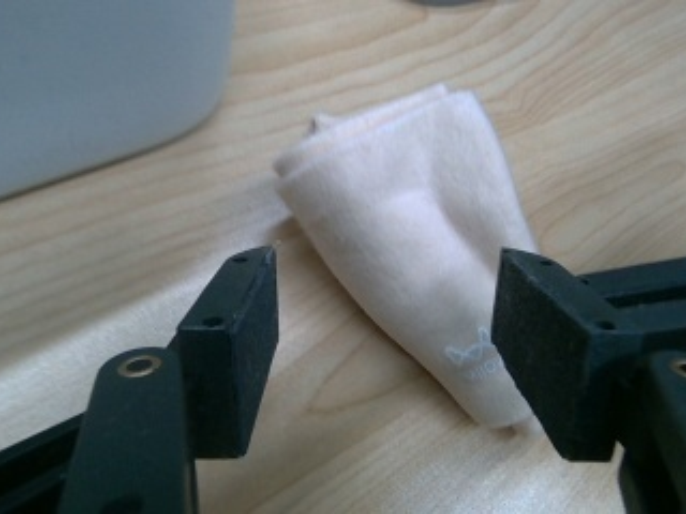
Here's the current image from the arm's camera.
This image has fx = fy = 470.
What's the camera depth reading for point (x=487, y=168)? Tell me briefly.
11.8 centimetres, roughly.

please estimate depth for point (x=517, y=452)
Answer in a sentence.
The depth is 12.4 centimetres.

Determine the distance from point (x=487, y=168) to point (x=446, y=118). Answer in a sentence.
That's roughly 1.6 centimetres.

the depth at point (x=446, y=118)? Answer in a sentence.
Its depth is about 11.6 centimetres.

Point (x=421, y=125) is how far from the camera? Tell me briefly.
Looks like 11.5 centimetres.

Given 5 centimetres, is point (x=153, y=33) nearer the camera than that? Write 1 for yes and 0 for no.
0

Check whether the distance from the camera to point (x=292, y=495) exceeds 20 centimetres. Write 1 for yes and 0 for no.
0

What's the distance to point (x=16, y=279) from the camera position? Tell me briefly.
11.4 centimetres.

